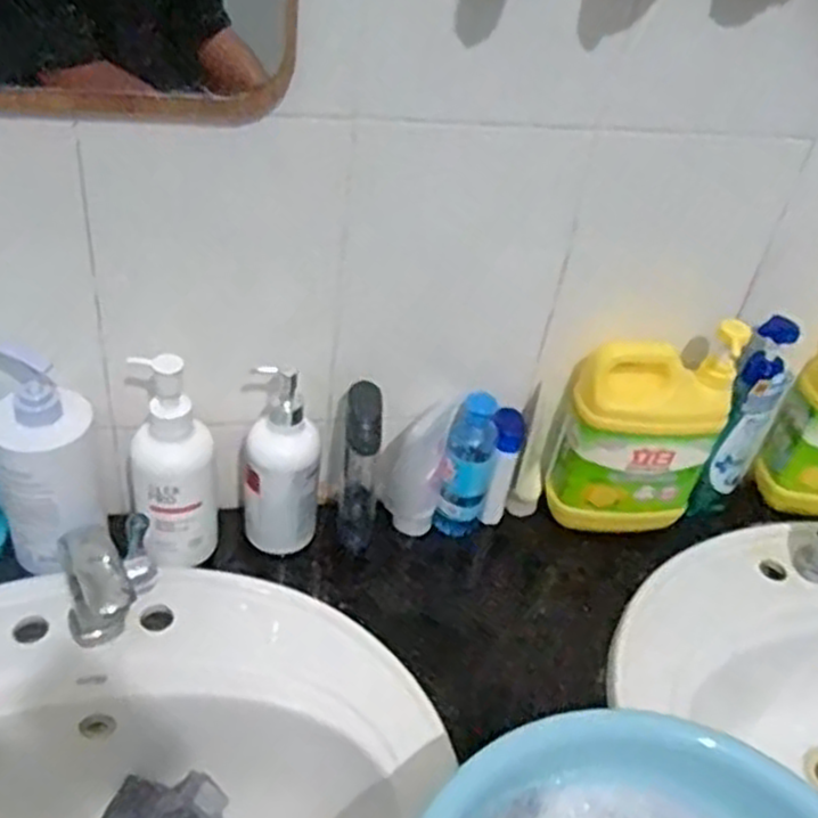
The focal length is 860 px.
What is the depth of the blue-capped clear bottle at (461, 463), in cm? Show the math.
Edge pixels: (482, 391), (453, 537)
True size ≈ 14.6 cm
Size in pixels = sqrt((482 - 453)^2 + (537 - 391)^2) = 149 px
Depth = focal length * true size / size in pixels = 860 * 14.6 / 149 = 84.3 cm
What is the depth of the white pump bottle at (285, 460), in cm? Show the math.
Edge pixels: (279, 367), (279, 555)
True size ≈ 17.3 cm
Size in pixels = 555 - 367 = 188 px
Depth = focal length * true size / size in pixels = 860 * 17.3 / 188 = 79.1 cm
